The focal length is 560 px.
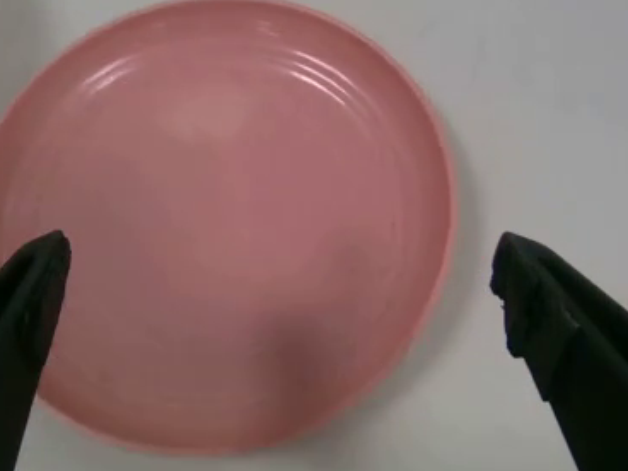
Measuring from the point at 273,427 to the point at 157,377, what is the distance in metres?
0.043

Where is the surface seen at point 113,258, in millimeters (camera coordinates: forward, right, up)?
(199, -75, -9)

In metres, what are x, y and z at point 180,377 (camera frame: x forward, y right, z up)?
(0.184, -0.046, -0.049)

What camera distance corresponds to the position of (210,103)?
8.56 inches

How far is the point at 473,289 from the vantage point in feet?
0.639

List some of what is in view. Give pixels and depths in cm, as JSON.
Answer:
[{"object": "pink plate", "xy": [210, 219], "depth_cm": 20.4}]

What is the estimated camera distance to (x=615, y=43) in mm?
229

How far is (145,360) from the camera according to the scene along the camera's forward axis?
185 millimetres

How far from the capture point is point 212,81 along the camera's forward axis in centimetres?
22.0

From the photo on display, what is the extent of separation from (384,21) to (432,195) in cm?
8.2

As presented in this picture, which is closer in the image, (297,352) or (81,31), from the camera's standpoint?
(297,352)

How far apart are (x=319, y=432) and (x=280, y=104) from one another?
0.120m

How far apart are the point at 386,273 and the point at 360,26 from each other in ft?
0.350

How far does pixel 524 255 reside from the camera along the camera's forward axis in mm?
117

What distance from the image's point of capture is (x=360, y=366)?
0.180 m

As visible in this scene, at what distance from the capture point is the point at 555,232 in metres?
0.202
